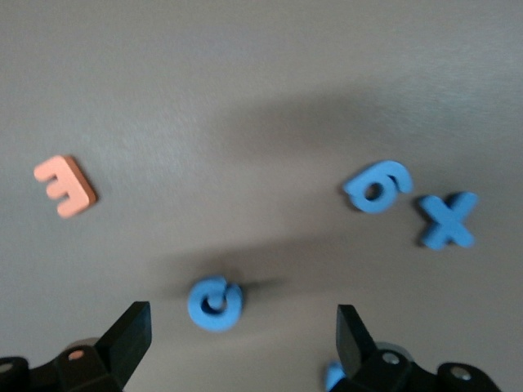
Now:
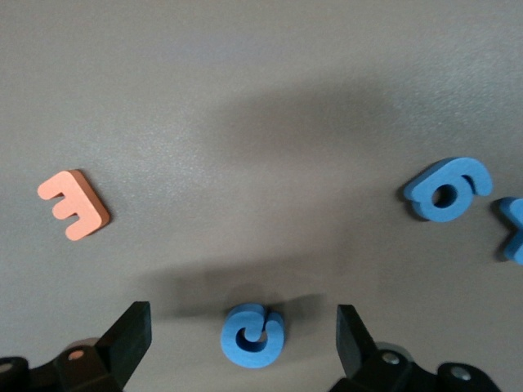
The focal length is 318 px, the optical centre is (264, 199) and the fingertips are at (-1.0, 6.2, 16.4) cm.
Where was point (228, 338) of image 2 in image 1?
[194, 304]
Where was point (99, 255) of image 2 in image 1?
[85, 230]
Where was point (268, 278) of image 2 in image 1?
[230, 255]
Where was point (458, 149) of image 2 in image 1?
[387, 154]
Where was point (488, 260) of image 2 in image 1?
[409, 245]
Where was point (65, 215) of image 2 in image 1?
[57, 194]
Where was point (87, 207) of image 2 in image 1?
[77, 189]
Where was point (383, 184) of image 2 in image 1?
[327, 179]
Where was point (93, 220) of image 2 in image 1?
[82, 200]
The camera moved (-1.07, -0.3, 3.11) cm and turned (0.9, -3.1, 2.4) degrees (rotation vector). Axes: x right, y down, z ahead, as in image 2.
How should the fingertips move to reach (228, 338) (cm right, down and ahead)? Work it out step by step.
Same point in image 1: (194, 304)
Lens distortion: small
With the camera's turn undone = (194, 304) rotated by (-0.9, 3.1, -2.4) degrees = (216, 311)
Shift in y = 311 - 338 = -27 px
Pixels from centre = 311 - 199 = 112 px
Depth = (focal length * move down - pixels from centre * move ahead) / shift = (318 * (-0.3) - 112 * 3.11) / (-27) = (-95.4 - 348.32) / (-27) = -443.72 / (-27) = 16.4 cm
Right of the camera = (x - centre x) * depth / focal length = (228 - 264) * 16.4 / 318 = -1.9 cm
Down from the camera = (y - centre y) * depth / focal length = (338 - 199) * 16.4 / 318 = 7.2 cm
From the fingertips = (right, down, depth) - fingertips = (-1.9, 7.2, 16.4) - (-1.0, 6.2, 16.4) = (-0.9, 1.0, 0.0) cm
Would the fingertips close on that exact spot? yes
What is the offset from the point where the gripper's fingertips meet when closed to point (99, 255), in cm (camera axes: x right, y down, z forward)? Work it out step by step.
Same point in image 1: (85, 230)
Lens distortion: small
With the camera's turn undone = (85, 230) rotated by (-0.9, 3.1, -2.4) degrees = (108, 241)
Shift in y = 241 - 255 = -14 px
Pixels from centre = 241 - 199 = 42 px
Depth = (focal length * move down - pixels from centre * move ahead) / shift = (318 * (-0.3) - 42 * 3.11) / (-14) = (-95.4 - 130.62) / (-14) = -226.02 / (-14) = 16.1 cm
Right of the camera = (x - centre x) * depth / focal length = (99 - 264) * 16.1 / 318 = -8.4 cm
Down from the camera = (y - centre y) * depth / focal length = (255 - 199) * 16.1 / 318 = 2.8 cm
From the fingertips = (right, down, depth) - fingertips = (-8.4, 2.8, 16.1) - (-1.0, 6.2, 16.4) = (-7.4, -3.4, -0.3) cm
Would the fingertips close on that exact spot? no
